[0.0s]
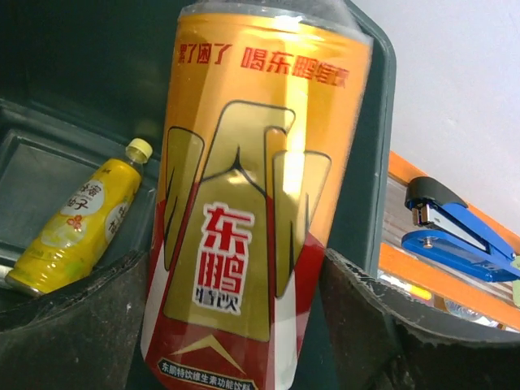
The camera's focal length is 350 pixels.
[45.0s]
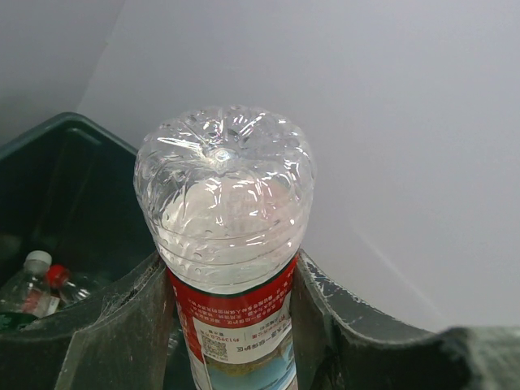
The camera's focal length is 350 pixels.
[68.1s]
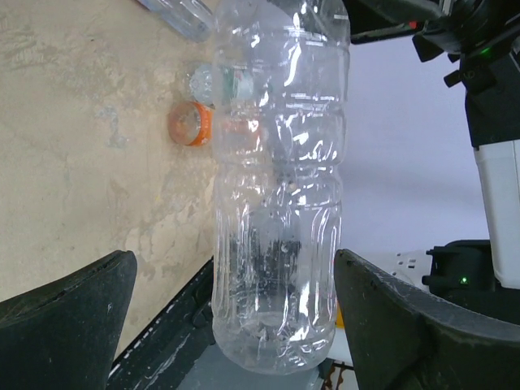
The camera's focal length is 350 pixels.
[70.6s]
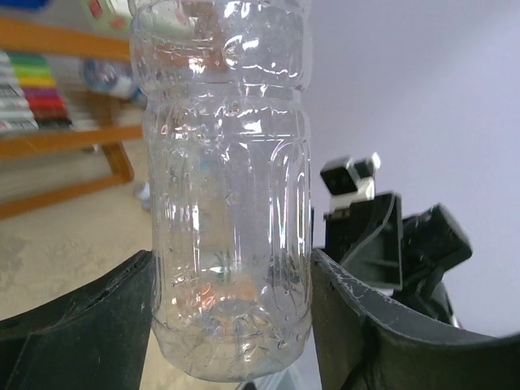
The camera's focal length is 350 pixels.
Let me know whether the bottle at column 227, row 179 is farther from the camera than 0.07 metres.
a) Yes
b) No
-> a
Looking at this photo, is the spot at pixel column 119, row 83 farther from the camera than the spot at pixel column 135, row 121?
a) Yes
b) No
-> b
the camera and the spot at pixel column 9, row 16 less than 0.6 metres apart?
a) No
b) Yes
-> b
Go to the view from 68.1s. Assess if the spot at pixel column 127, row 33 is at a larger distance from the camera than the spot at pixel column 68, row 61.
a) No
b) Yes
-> b
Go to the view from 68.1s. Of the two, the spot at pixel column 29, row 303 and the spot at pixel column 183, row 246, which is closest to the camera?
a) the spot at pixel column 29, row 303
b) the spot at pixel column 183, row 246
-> a
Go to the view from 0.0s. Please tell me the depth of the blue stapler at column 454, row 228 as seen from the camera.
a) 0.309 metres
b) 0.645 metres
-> a
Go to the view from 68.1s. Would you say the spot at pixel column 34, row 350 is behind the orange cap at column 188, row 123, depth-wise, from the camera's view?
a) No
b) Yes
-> a
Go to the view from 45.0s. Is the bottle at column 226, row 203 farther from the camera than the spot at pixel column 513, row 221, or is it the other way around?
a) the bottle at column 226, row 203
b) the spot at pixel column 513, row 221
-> b
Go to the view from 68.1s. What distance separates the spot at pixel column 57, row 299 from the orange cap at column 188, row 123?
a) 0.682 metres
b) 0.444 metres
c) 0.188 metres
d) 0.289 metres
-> b
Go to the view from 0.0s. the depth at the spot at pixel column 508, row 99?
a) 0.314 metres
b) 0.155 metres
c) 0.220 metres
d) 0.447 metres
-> a
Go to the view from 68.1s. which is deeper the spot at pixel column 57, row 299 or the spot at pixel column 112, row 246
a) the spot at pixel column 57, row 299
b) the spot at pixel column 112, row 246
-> b
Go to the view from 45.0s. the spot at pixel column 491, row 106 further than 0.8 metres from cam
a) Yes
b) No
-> b
